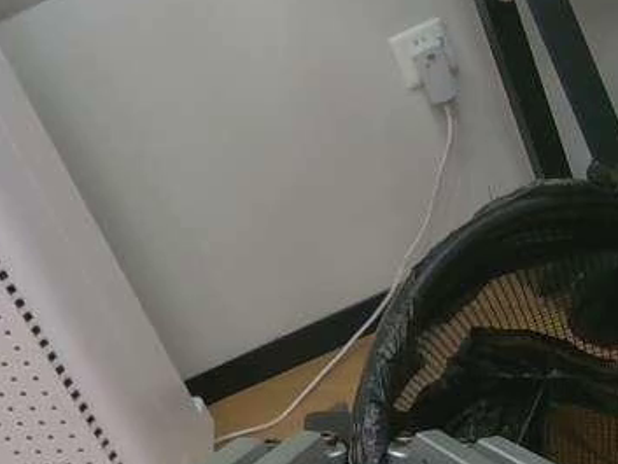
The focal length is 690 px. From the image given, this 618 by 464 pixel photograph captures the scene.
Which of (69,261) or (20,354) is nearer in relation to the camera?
(20,354)

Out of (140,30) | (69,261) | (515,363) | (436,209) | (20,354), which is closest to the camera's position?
(515,363)

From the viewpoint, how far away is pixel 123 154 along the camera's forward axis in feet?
3.584

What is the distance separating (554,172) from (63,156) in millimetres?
742

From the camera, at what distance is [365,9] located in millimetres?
1072

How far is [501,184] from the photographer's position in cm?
114.9

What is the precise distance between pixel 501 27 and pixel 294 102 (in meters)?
0.330

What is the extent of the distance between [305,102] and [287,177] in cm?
12.2

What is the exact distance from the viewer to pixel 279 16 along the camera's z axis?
1.065 m

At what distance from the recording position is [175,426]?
0.790 m

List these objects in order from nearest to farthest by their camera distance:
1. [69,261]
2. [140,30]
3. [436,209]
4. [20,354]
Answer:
1. [20,354]
2. [69,261]
3. [140,30]
4. [436,209]

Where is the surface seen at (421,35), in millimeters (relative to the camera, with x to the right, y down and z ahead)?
(174, -302, 1079)

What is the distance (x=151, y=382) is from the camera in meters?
0.779

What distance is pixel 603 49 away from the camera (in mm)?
1113

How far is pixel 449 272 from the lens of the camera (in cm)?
22.9

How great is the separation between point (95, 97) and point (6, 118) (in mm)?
364

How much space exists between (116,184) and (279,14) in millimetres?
366

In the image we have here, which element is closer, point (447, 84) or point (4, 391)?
point (4, 391)

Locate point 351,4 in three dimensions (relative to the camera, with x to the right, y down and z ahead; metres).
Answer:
(0.065, -0.346, 1.069)

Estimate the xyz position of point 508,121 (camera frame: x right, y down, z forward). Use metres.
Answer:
(0.326, -0.178, 1.127)

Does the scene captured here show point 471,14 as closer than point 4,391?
No

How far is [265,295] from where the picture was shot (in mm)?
1163

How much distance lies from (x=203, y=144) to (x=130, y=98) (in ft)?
0.426
